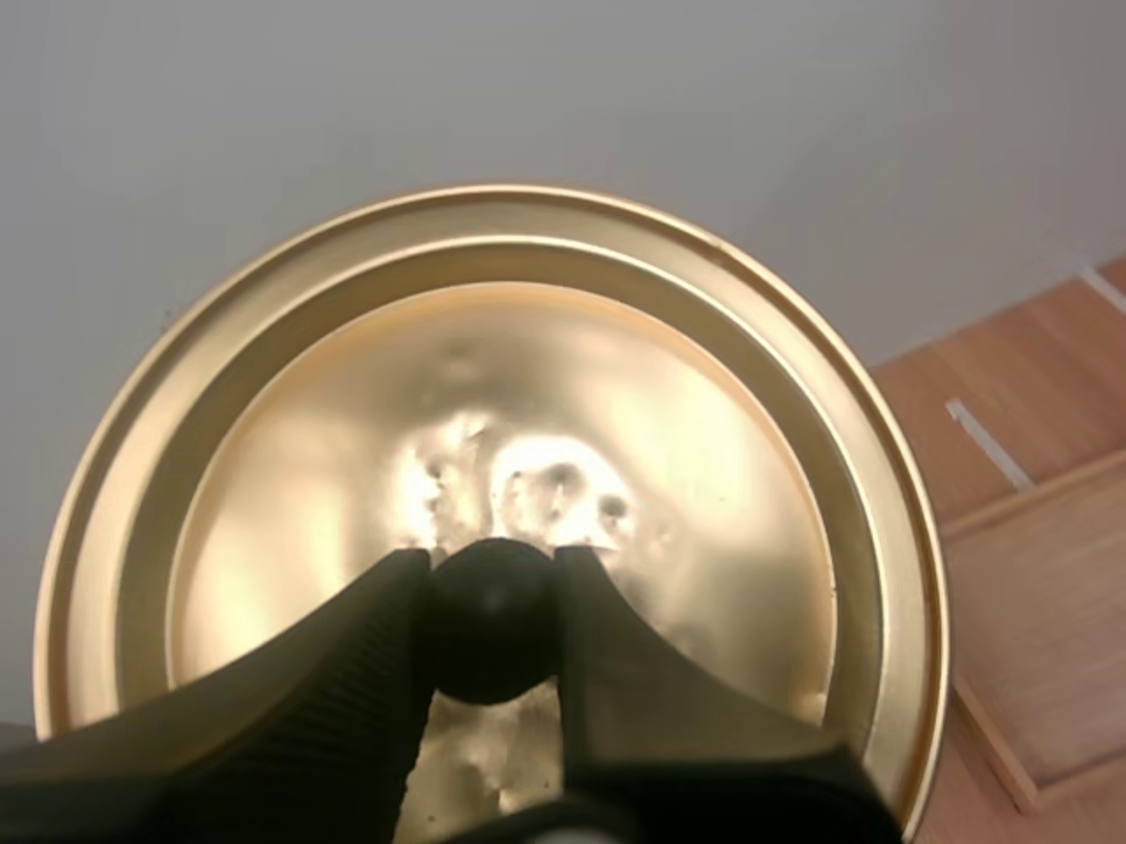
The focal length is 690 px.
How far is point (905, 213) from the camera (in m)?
0.42
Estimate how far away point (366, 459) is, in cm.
14.2
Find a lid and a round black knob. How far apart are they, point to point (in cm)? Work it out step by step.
Lid: pixel (546, 368), depth ~ 14.7 cm
Round black knob: pixel (486, 625), depth ~ 11.3 cm
Difference in the image plane ~ 4.6 cm
Depth difference = 14.7 - 11.3 = 3.4 cm
Total distance = sqrt(difference in the image plane**2 + depth difference**2) = sqrt(4.6**2 + 3.4**2) = 5.7 cm
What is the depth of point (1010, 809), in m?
0.39
